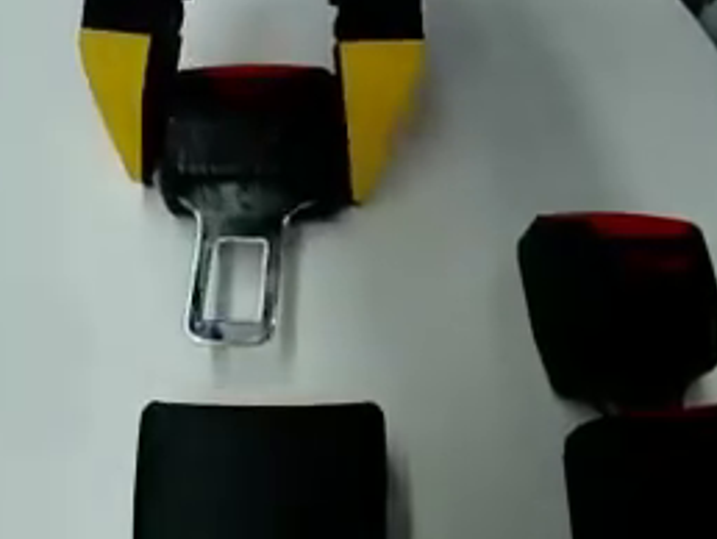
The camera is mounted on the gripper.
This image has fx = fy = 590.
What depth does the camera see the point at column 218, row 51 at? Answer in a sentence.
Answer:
Its depth is about 201 millimetres.
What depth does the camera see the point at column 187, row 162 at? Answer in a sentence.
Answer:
Its depth is about 152 millimetres.
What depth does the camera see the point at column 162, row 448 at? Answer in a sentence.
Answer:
Its depth is about 103 millimetres.
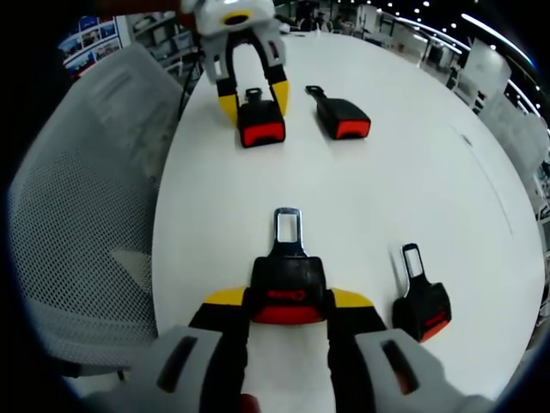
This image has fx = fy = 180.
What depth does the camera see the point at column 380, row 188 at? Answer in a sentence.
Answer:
Its depth is about 167 millimetres.
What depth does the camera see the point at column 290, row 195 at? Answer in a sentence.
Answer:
Its depth is about 165 millimetres.
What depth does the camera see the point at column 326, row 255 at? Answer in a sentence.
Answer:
Its depth is about 138 millimetres.
